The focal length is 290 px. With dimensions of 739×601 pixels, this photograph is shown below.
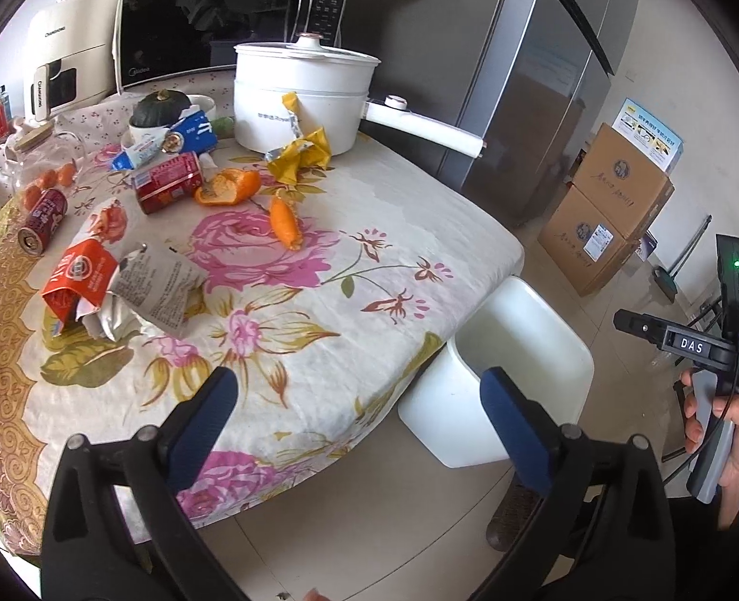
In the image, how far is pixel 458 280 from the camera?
31.6cm

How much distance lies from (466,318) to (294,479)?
25.8 cm

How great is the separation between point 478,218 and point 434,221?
9.1 centimetres

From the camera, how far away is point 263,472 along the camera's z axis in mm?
175

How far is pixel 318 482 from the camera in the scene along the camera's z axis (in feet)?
1.345

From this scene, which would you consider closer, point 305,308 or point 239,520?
point 305,308

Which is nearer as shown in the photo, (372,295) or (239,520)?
(372,295)

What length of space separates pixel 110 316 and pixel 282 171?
0.284m

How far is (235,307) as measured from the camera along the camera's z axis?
23.1 centimetres

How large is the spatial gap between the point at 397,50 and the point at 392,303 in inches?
25.79

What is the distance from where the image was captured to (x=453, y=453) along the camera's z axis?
42.7cm

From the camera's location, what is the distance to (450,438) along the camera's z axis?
1.341ft

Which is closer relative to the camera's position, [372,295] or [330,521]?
[372,295]

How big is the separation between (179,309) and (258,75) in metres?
0.321

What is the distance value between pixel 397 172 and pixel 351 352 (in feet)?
1.137

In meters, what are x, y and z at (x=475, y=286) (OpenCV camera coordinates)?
(0.120, -0.015, 0.317)

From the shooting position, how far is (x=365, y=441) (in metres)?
0.474

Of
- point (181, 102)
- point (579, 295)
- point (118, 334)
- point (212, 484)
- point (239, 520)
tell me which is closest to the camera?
point (212, 484)

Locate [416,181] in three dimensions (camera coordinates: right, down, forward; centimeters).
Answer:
(7.8, -19.3, 44.9)

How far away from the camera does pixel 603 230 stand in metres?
0.788

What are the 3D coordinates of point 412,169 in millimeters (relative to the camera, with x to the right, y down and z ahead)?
(78, -229, 477)

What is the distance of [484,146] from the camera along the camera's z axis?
402mm

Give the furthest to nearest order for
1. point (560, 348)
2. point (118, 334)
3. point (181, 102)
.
1. point (560, 348)
2. point (181, 102)
3. point (118, 334)
